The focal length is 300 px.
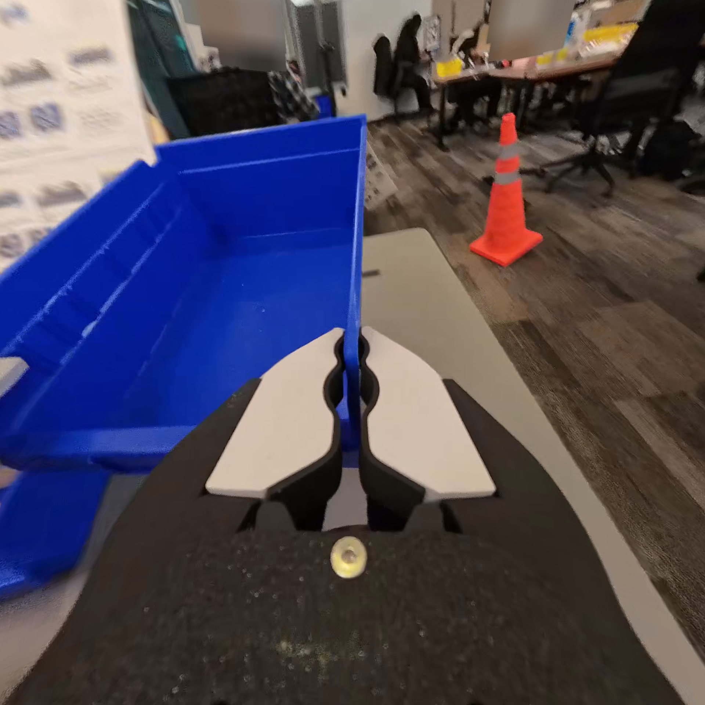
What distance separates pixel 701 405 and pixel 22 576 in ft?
5.471

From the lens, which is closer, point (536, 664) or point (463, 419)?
point (536, 664)

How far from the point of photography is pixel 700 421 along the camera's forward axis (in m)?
0.987

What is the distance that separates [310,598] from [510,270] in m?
1.986

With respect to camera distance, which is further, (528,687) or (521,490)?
(521,490)

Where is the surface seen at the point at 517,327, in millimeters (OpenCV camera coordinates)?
(781, -119, 1403)

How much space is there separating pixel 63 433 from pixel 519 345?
1480 millimetres

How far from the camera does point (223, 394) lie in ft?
0.736

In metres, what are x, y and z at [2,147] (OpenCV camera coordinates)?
(-0.471, -0.276, 0.399)

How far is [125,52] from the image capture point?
37.8 centimetres

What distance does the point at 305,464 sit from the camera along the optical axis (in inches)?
2.69

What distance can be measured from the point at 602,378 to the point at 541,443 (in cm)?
114.7

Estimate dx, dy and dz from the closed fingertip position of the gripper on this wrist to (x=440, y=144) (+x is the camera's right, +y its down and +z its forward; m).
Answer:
(1.118, -2.628, 3.600)

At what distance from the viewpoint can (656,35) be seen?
63.87 inches

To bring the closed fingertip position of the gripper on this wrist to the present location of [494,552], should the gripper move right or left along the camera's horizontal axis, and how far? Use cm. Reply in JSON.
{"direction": "right", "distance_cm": 2.5}

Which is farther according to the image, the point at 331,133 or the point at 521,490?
the point at 331,133

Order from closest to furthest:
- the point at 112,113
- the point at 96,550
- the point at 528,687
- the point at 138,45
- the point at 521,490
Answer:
the point at 528,687 < the point at 521,490 < the point at 96,550 < the point at 112,113 < the point at 138,45

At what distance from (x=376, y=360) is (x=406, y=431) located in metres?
0.032

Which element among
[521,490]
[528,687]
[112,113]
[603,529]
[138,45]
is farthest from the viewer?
[138,45]

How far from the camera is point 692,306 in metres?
1.335

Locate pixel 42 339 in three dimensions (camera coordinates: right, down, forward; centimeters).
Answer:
(-19.4, -0.8, 18.5)

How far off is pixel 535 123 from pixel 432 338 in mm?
4948

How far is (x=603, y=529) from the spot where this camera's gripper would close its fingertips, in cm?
28.3

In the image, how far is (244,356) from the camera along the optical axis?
0.244 metres

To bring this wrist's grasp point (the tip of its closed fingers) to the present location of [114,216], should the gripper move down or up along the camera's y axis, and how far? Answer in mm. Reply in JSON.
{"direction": "up", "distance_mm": 102}

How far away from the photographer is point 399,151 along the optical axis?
12.999ft

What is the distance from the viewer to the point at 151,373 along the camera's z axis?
24.3 cm
